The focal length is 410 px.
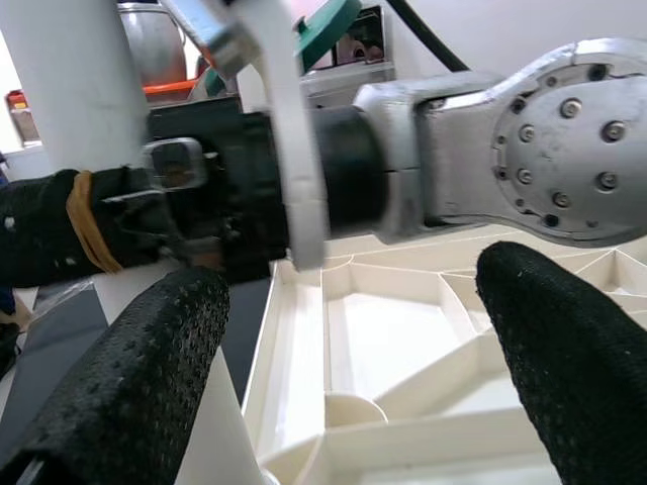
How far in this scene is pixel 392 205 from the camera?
5.40 inches

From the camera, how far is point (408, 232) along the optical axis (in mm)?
141

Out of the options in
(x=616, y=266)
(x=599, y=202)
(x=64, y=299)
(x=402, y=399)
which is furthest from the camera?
(x=64, y=299)

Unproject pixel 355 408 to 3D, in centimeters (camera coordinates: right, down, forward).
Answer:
(1.6, 9.5, 23.0)

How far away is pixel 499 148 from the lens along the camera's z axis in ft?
0.396

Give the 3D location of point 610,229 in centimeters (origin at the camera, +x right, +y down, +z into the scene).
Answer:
(7.6, -0.3, 11.0)

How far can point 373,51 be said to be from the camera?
951mm

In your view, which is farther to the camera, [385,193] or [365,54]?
[365,54]

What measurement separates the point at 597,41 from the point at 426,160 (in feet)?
0.174

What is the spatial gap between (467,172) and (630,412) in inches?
3.27

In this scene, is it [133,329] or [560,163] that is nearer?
[133,329]

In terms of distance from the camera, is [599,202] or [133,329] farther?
[599,202]

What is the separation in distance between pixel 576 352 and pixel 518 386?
21 millimetres

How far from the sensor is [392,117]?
0.128 meters

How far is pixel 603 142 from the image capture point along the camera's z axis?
104 mm

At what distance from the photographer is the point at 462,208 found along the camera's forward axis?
0.133 m

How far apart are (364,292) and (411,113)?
28.8 centimetres

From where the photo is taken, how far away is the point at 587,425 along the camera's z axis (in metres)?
0.064

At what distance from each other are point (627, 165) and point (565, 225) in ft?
0.070

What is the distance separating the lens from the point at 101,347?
65 mm

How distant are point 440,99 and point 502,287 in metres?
0.067

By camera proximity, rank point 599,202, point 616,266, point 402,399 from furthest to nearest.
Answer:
point 616,266 → point 402,399 → point 599,202

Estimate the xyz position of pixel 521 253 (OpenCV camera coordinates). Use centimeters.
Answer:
(4.2, 0.3, 8.9)
